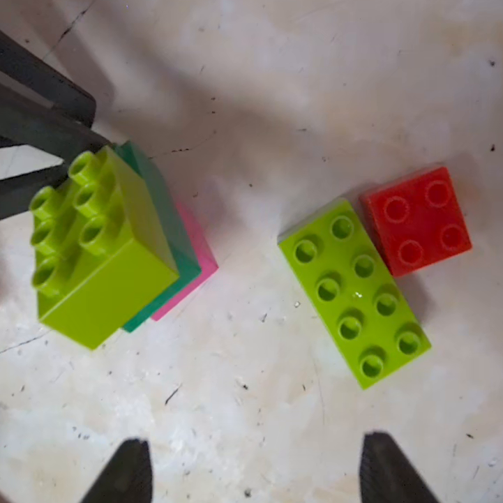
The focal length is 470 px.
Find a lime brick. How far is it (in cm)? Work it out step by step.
Position in the image: (331, 254)
Endpoints: (312, 221), (397, 368)
Span in pixels = √((397 - 312)² + (368 - 221)²) = 170 px
True span ≈ 6.3 cm
Distance from the camera = focal length × true span / span in pixels = 470 × 6.3 / 170 = 17.4 cm
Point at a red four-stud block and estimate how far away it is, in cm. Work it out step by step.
Position in the image: (415, 213)
Endpoints: (403, 181), (432, 263)
Span in pixels = √((432 - 403)² + (263 - 181)²) = 87 px
True span ≈ 3.1 cm
Distance from the camera = focal length × true span / span in pixels = 470 × 3.1 / 87 = 16.7 cm
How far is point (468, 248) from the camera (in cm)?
17.8
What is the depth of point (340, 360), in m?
0.203
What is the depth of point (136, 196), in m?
0.142
